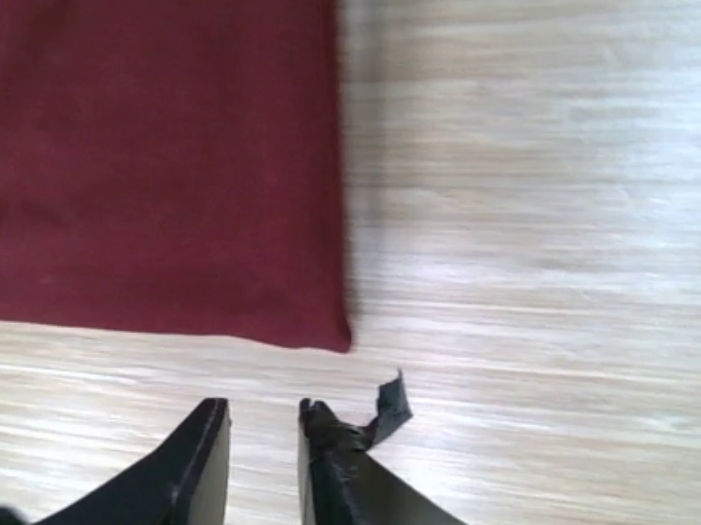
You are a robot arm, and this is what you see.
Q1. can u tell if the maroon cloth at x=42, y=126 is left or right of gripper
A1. left

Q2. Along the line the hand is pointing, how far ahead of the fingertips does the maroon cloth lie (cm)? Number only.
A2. 8.5

